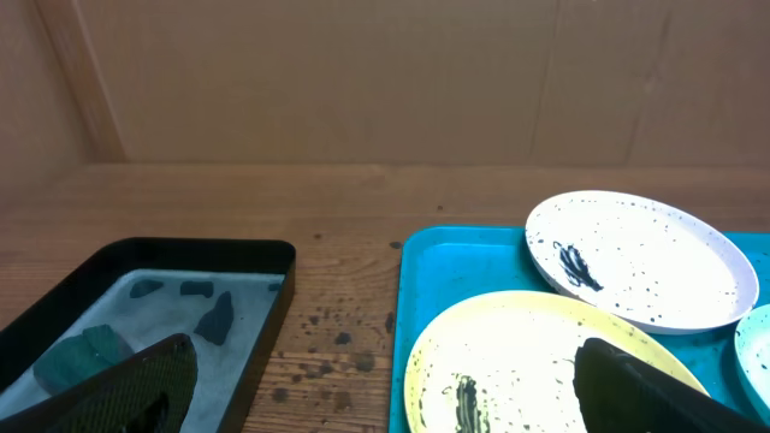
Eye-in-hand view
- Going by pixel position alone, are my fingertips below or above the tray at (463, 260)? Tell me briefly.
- In the photo, the fingertips are below the tray at (463, 260).
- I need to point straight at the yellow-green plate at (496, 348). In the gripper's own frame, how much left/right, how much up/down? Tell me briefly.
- Move 3.3 inches to the right and 5.6 inches down.
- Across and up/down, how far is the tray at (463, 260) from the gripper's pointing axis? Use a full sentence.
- Move the gripper 3.0 inches to the right and 5.4 inches down.
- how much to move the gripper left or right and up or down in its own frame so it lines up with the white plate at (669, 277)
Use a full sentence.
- The gripper should go 10.0 inches to the right and 5.0 inches down.
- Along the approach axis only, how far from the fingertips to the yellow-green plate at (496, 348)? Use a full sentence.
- Along where the gripper points, the separation between its tips and the yellow-green plate at (496, 348) is 5.8 inches.
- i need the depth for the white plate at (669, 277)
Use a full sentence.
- The z-distance from the camera to the white plate at (669, 277) is 13.7 inches.
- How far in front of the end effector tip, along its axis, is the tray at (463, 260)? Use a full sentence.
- The approach-axis offset between the TCP and the tray at (463, 260) is 10.3 inches.
